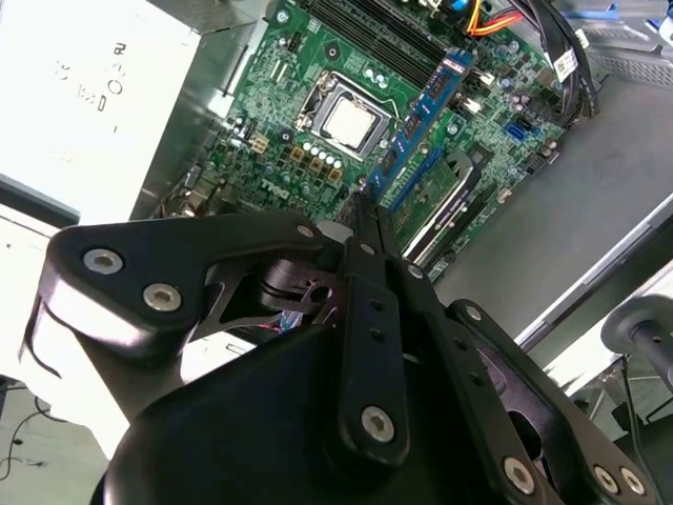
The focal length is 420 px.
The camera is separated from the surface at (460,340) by 9.7 centimetres.
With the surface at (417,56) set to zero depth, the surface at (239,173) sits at 5.0 centimetres.
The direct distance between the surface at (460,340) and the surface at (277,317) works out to 4.7 centimetres.
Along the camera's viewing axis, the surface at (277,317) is 11.2 centimetres out.
